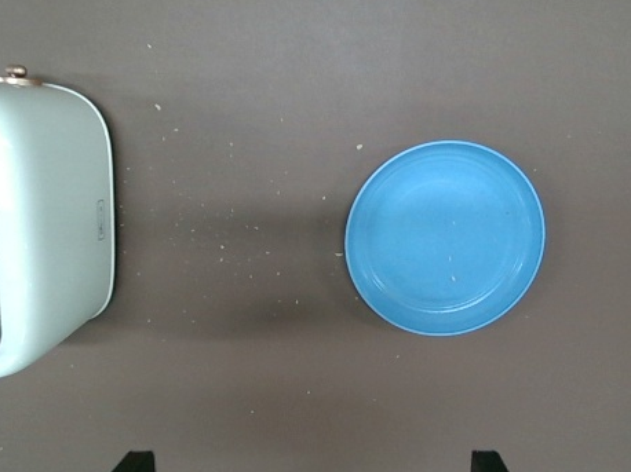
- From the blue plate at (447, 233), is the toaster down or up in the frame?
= up
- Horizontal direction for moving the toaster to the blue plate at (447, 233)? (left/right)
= right
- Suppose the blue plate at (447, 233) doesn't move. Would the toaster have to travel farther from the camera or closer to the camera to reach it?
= farther
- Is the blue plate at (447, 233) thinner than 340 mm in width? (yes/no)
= Yes.
